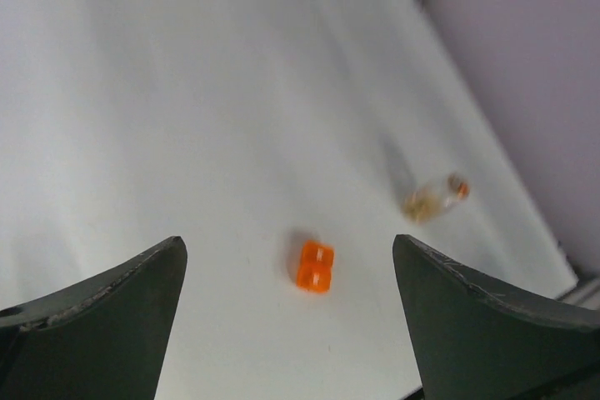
Could you tell me how long the orange container is in the real world? In m, please. -> 0.059
If I'm looking through this camera, how far away is the bottle located at 443,193? In m, please. -> 0.487
Guess the length of the bottle located at 443,193. In m, please. -> 0.099
What would you say the width of the bottle located at 443,193 is? In m, please. -> 0.047
Straight-line distance, the bottle located at 443,193 to the orange container located at 312,281? In m, please. -> 0.218
